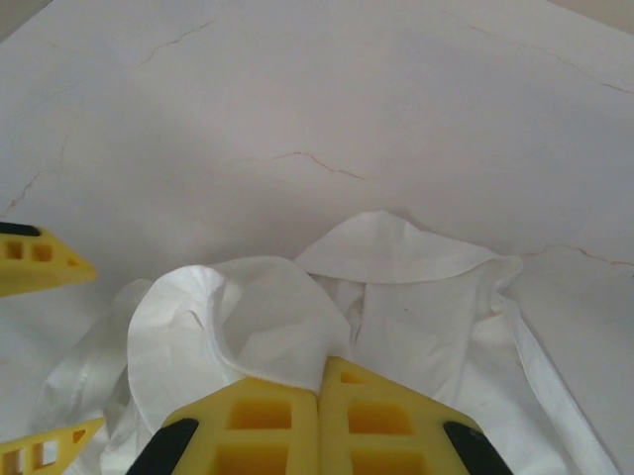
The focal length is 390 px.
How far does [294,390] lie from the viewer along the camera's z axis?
7.4 cm

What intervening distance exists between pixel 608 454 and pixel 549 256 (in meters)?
0.143

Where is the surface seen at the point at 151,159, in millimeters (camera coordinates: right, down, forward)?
(-164, -78, 388)

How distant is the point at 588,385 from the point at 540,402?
0.126ft

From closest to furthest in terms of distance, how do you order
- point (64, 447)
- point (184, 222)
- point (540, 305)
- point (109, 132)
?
point (64, 447), point (540, 305), point (184, 222), point (109, 132)

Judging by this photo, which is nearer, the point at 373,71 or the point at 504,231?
the point at 504,231

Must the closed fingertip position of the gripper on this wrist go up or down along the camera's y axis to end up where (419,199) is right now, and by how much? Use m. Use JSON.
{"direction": "up", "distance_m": 0.067}

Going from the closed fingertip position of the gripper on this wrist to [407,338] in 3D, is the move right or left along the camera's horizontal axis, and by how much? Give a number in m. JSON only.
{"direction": "right", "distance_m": 0.071}

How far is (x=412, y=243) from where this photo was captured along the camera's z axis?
0.326 metres

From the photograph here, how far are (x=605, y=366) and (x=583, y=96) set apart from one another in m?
0.242

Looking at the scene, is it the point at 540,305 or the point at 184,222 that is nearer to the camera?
the point at 540,305

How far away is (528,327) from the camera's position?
0.299 metres

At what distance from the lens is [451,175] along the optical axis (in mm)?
348

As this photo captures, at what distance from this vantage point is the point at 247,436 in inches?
2.37

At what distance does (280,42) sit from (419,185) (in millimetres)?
224

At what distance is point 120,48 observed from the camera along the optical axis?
445mm

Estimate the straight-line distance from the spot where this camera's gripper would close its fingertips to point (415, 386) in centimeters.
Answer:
20.8

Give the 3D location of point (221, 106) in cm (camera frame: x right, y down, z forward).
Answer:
(-9.7, -13.6, 40.1)

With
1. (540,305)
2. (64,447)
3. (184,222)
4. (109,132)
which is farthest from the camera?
(109,132)

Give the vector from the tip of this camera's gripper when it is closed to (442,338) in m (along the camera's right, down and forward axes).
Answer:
(0.095, 0.043, 0.200)

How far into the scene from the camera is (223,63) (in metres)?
0.420

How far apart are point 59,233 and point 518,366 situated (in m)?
0.416

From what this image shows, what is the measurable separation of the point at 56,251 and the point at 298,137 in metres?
0.233

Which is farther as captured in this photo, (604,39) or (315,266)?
(604,39)

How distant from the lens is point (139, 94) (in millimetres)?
419

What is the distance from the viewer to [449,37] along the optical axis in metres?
0.399

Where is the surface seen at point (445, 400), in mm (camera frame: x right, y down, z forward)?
(88, 110, 261)
